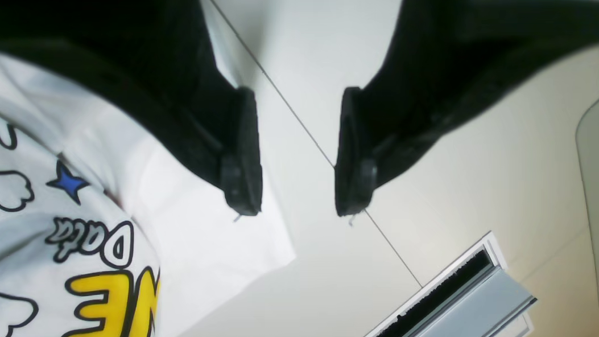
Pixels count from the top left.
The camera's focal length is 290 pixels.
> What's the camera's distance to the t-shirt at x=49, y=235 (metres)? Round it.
It's about 0.21m away.
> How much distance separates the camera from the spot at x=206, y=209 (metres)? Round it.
Its depth is about 0.25m.
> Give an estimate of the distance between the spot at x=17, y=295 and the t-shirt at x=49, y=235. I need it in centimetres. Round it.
Best guess: 4cm.
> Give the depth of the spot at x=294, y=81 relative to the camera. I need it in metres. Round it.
0.24m from the camera.
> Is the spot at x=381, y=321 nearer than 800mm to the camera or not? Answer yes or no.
yes
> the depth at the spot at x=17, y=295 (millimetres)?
Close to 197mm.
